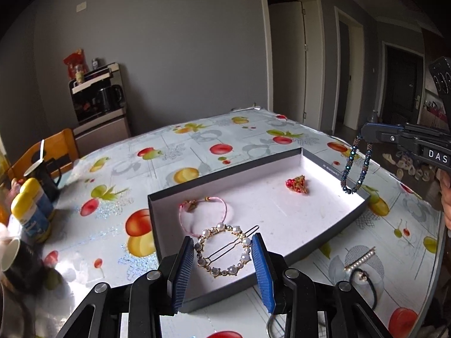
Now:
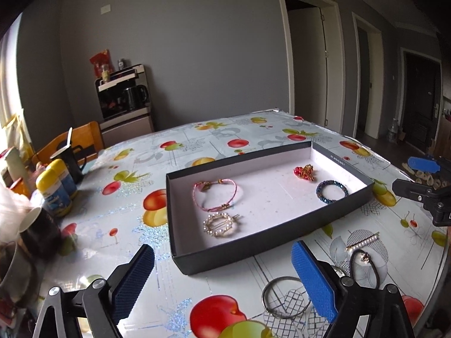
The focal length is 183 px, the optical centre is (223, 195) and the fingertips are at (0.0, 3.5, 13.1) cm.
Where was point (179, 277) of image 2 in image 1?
[179, 316]
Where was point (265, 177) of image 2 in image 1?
[255, 191]
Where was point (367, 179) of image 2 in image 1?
[363, 191]
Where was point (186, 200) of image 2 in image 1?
[173, 225]
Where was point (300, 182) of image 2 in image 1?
[292, 195]
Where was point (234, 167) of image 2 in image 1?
[222, 181]
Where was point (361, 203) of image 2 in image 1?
[356, 216]
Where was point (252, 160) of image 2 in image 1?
[241, 173]
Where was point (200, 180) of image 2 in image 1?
[185, 199]
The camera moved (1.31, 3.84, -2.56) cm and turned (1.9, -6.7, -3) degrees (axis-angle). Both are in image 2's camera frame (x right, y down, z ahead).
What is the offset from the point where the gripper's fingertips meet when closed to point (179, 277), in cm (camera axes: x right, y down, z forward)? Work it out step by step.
Match in image 1: (179, 316)
Lens distortion: too large to triangulate
Depth ≈ 18.4 cm
Right of the camera ≈ -4.9 cm
Down from the camera ≈ 9.1 cm
From the fingertips = (right, down, depth) - fingertips = (-4.9, 9.1, 18.4) - (0.0, 3.5, 13.1) = (-4.9, 5.6, 5.3) cm
Would the fingertips close on that exact spot? no
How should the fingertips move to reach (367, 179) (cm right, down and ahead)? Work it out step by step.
Match in image 1: (363, 191)
Lens distortion: noticeable, but triangulation still works here
With the camera's turn undone = (363, 191) rotated by (-1.9, 6.7, 3) degrees = (400, 206)
Parallax in x = 400 - 367 = 33 px
Pixels from centre = 400 - 223 = 177 px
Depth = (focal length * move right - pixels from centre * move ahead) / parallax = (183 * 1.31 - 177 * (-2.56)) / 33 = (239.73 - (-453.12)) / 33 = 692.85 / 33 = 21.0 cm
Right of the camera ≈ 21.6 cm
Down from the camera ≈ -2.5 cm
From the fingertips = (right, down, depth) - fingertips = (21.6, -2.5, 21.0) - (0.0, 3.5, 13.1) = (21.6, -6.0, 7.9) cm
Would the fingertips close on that exact spot? no
